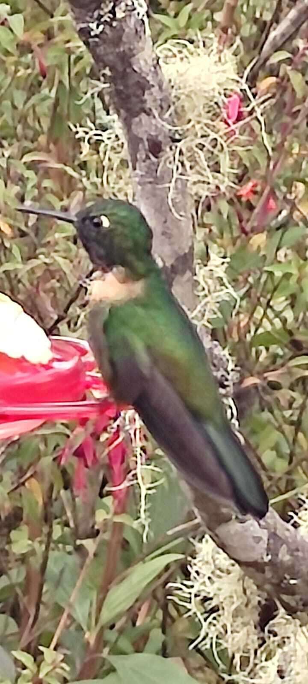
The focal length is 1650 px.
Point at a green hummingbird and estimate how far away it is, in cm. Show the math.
Position in the image: (159, 355)
Edges: (85, 208), (241, 511)
Span in the image = √((241 − 85)² + (511 − 208)²) = 341 px
Actual span ≈ 9.5 cm
Depth = focal length × actual span / span in the image = 1650 × 9.5 / 341 = 46.0 cm
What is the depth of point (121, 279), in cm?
46.7
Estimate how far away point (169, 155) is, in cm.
45.7
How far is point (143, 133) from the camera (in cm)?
44.2
